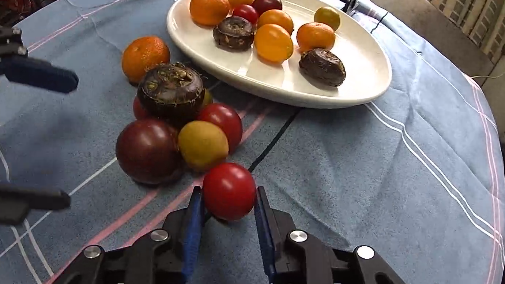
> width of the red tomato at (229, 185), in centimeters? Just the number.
3
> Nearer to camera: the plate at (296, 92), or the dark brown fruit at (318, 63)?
plate
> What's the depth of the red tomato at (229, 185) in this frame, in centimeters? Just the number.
11
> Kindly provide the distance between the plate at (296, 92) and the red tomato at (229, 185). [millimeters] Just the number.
78
